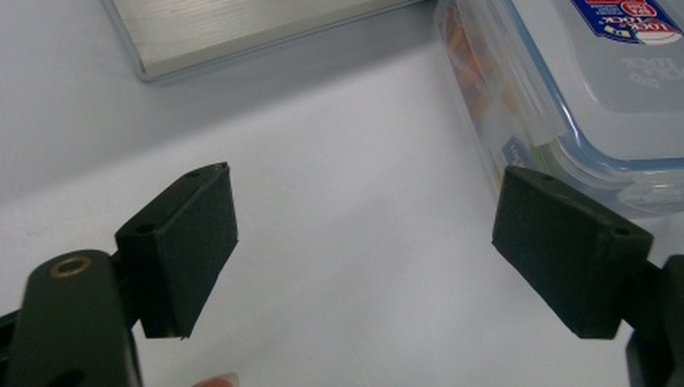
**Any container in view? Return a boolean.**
true

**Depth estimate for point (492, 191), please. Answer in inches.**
8 in from the camera.

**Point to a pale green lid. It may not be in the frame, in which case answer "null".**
null

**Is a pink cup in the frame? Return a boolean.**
false

